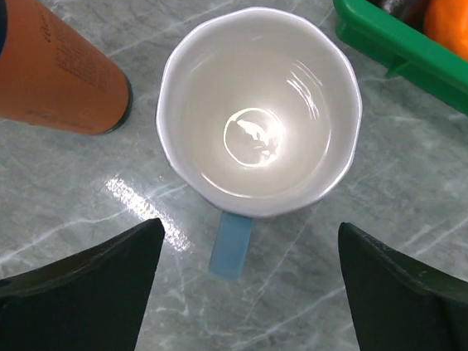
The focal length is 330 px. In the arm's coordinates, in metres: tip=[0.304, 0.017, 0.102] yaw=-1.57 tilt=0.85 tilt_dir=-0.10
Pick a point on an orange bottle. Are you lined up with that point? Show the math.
Orange bottle: at (56, 71)
Going straight down, the gripper lands at: (249, 228)
Error right in the image ≈ -0.084 m
Error up in the image ≈ 0.068 m
Image right, in the arm's axes = (cos(yaw), sin(yaw)) = (cos(-1.57), sin(-1.57)) = (0.001, -1.000)
Image up, in the arm's axes = (-sin(yaw), cos(yaw)) = (1.000, 0.001)
Move = error right × image right + error up × image up = -0.084 × (0.001, -1.000) + 0.068 × (1.000, 0.001) = (0.068, 0.084) m
New position = tip + move = (0.304, 0.017) + (0.068, 0.084) = (0.372, 0.101) m
Distance to move = √(0.068² + 0.084²) = 0.108 m
Lined up (within 0.02 m)? 0.108 ≥ 0.02, so no
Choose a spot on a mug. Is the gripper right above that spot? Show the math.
Mug: at (259, 113)
Going straight down, the gripper lands at: (249, 228)
Error right in the image ≈ 0.003 m
Error up in the image ≈ 0.050 m
Image right, in the arm's axes = (cos(yaw), sin(yaw)) = (cos(-1.57), sin(-1.57)) = (0.001, -1.000)
Image up, in the arm's axes = (-sin(yaw), cos(yaw)) = (1.000, 0.001)
Move = error right × image right + error up × image up = 0.003 × (0.001, -1.000) + 0.050 × (1.000, 0.001) = (0.050, -0.003) m
New position = tip + move = (0.304, 0.017) + (0.050, -0.003) = (0.354, 0.014) m
Distance to move = √(0.050² + (-0.003)²) = 0.050 m
Lined up (within 0.02 m)? 0.050 ≥ 0.02, so no
